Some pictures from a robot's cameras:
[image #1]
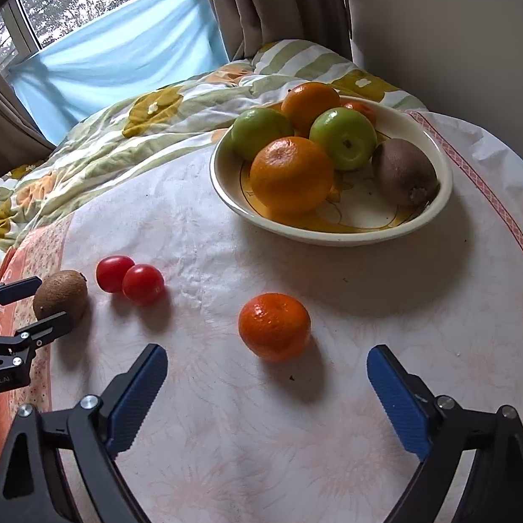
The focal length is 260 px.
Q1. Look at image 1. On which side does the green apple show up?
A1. Right

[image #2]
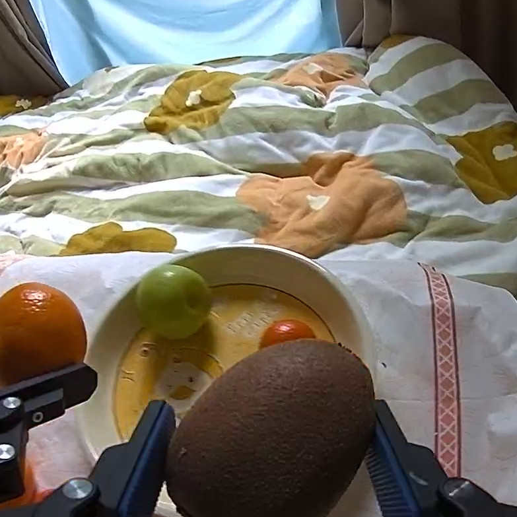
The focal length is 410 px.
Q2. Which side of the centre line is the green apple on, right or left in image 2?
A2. Left

